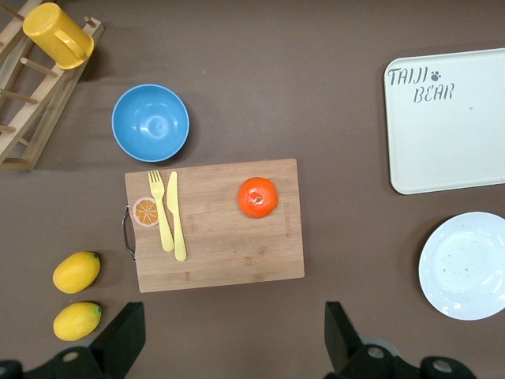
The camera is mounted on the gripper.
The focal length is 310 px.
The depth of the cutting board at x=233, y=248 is 60.1 cm.
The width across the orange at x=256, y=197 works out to 7.0 cm.
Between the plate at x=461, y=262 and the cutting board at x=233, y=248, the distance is 47.4 cm.
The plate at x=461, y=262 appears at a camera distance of 63.1 cm.
